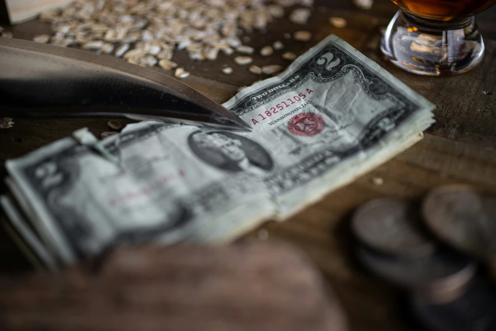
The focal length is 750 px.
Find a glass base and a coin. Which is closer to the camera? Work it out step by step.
Glass base: pixel (432, 45), depth ≈ 30.8 cm
Coin: pixel (422, 270), depth ≈ 22.7 cm
Comparison: 22.7 < 30.8
Closer to the camera: coin
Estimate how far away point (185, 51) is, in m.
0.33
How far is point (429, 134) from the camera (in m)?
0.28
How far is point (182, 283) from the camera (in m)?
0.22
